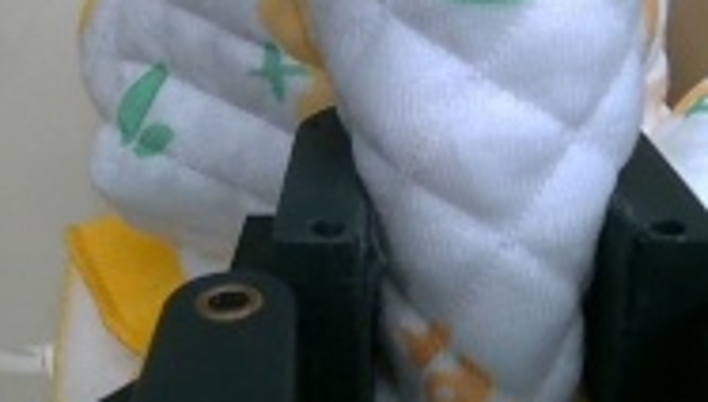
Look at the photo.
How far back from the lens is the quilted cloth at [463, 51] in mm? 76
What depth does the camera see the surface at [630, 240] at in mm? 77
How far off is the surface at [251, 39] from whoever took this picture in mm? 116
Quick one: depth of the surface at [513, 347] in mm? 80
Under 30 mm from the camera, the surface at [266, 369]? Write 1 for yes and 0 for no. 0
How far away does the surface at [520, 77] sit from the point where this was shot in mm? 76
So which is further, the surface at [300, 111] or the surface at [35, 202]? surface at [35, 202]
